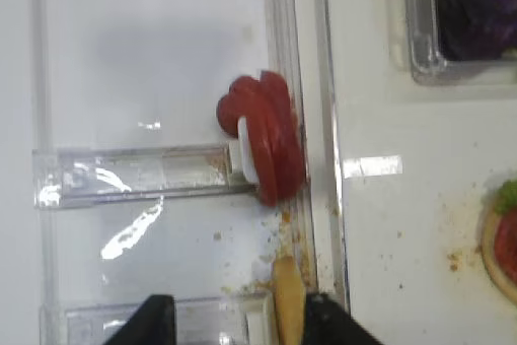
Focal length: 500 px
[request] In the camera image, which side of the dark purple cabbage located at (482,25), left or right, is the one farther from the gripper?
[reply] right
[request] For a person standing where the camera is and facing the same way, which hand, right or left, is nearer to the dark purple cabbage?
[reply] right
